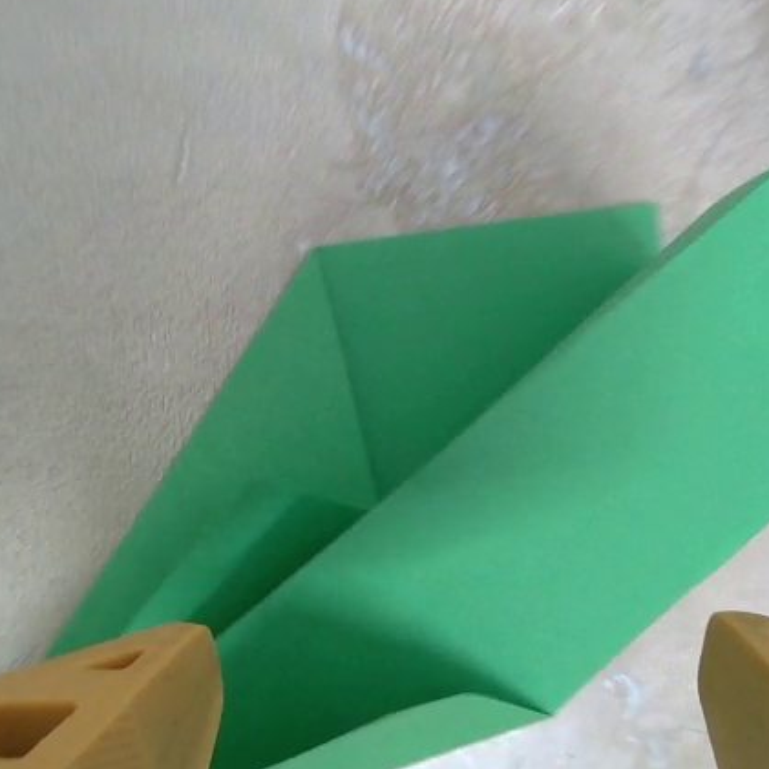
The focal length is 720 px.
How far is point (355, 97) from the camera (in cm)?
15.4
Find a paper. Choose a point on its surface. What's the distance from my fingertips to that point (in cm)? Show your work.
Where the fingertips would meet: at (453, 647), depth ≈ 9.4 cm
Paper: at (488, 439), depth ≈ 13.5 cm
Ahead = object depth − fingertip depth = 13.5 − 9.4 = 4.1 cm
Right of the fingertips ≈ 0.7 cm
Down from the fingertips ≈ -2.5 cm
Total distance = √(ahead² + right² + down²) = √(4.1² + 0.7² + (-2.5)²) = 4.9 cm
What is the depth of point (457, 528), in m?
0.137
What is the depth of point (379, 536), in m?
0.131
